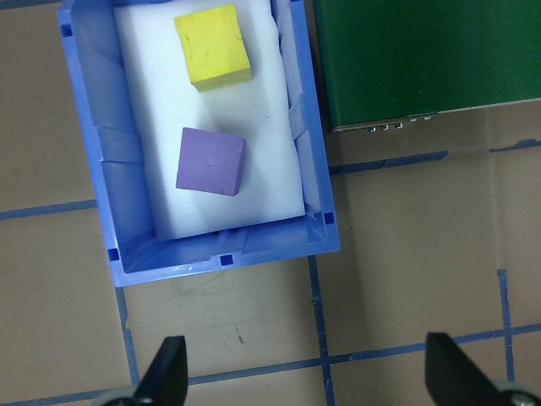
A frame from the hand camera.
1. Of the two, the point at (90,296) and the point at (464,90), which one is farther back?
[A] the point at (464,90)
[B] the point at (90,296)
[B]
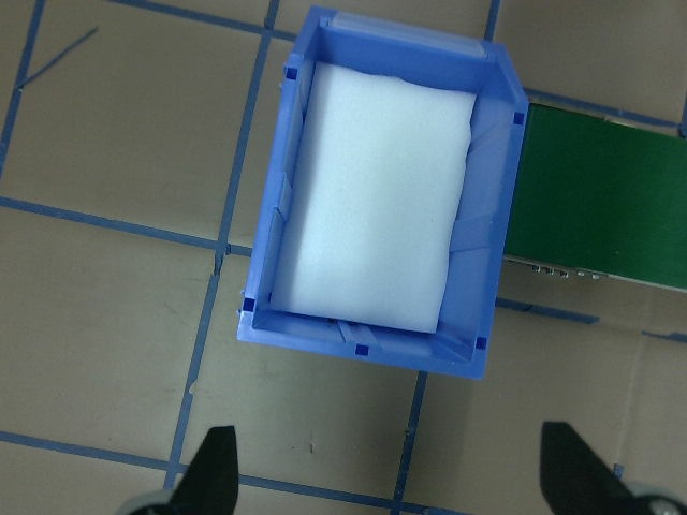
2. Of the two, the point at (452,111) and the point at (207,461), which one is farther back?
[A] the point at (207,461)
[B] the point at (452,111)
[B]
